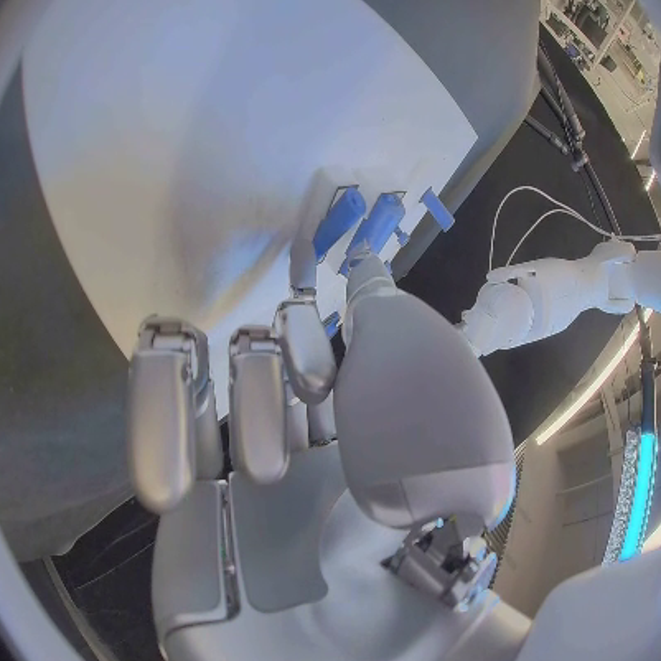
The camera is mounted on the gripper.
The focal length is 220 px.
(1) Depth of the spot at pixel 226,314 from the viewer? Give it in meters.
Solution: 0.137 meters
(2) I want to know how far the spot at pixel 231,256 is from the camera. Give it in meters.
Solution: 0.103 meters
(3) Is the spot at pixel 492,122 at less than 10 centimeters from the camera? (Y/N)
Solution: N
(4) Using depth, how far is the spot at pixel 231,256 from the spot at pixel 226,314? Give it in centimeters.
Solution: 4.4 centimeters
